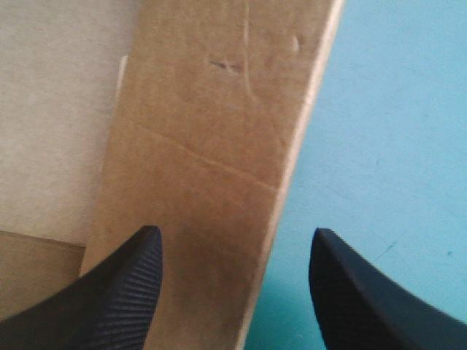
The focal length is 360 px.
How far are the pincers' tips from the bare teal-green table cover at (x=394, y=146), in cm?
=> 13.8 cm.
